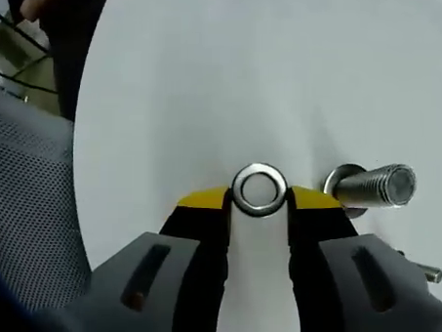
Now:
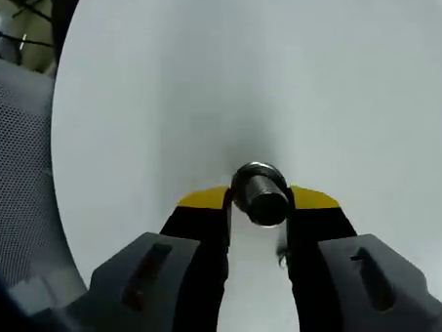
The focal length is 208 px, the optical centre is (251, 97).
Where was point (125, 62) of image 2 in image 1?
[157, 92]
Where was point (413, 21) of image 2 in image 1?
[418, 14]
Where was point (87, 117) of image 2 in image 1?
[116, 158]
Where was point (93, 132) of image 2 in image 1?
[126, 174]
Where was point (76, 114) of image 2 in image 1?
[102, 156]
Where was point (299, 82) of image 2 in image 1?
[347, 84]
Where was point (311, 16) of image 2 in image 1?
[337, 24]
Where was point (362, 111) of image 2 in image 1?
[406, 100]
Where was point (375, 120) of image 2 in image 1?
[418, 106]
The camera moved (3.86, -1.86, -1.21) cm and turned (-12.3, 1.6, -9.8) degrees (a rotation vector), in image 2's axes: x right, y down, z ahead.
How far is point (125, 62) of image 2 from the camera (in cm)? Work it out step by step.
Same point in image 1: (157, 92)
Lens distortion: too large to triangulate
Depth by eye ≈ 16.2 cm
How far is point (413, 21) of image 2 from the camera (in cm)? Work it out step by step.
Same point in image 1: (418, 14)
Lens distortion: too large to triangulate
Depth by eye ≈ 20.2 cm
